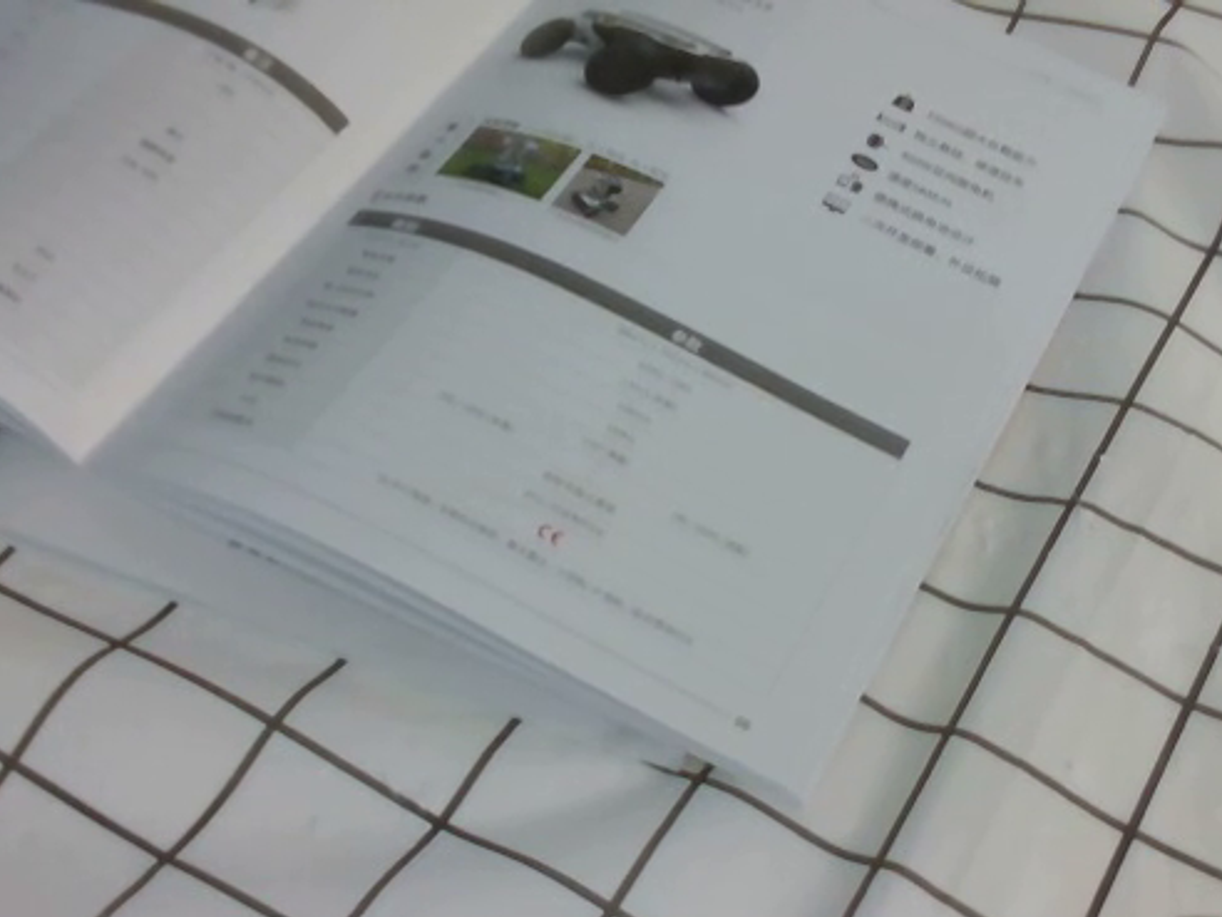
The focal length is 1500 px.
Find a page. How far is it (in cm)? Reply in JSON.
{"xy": [649, 374], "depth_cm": 40.8}
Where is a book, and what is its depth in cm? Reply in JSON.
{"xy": [599, 341], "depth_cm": 41.2}
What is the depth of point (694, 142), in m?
0.461
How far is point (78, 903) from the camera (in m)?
0.339
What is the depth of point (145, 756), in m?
0.358
